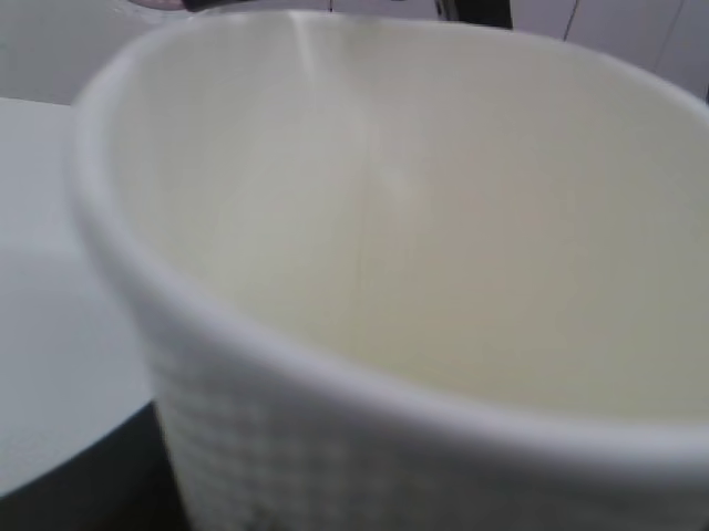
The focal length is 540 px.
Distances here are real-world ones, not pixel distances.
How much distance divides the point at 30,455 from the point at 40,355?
0.187 ft

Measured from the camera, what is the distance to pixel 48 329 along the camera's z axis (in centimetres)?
28.0

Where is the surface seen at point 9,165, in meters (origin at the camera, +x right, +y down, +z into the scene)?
(-0.253, -0.060, 0.403)

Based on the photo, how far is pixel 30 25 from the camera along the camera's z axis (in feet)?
2.088

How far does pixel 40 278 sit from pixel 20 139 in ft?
0.616

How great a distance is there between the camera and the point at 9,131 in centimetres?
44.8

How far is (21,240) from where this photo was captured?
1.099ft

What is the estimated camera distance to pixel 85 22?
2.168 feet

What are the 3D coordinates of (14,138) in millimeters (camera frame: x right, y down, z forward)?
(-270, -86, 438)

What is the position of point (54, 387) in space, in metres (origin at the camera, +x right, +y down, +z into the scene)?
(-0.137, 0.064, 0.251)

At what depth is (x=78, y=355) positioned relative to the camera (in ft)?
0.884

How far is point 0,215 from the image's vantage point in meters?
0.352

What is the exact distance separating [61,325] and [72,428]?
6.8 centimetres

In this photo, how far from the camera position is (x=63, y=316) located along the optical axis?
0.288m

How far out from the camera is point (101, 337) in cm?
28.1
